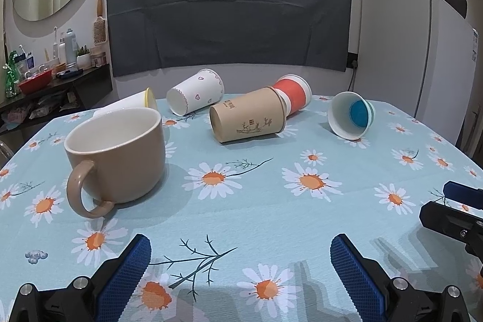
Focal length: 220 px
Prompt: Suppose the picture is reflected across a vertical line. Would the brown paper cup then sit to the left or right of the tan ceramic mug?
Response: left

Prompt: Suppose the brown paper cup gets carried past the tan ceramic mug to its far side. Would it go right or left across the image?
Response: left

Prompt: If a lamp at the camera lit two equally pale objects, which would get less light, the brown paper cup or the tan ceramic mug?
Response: the brown paper cup

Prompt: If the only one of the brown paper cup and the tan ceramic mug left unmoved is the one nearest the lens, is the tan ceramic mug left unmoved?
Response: yes

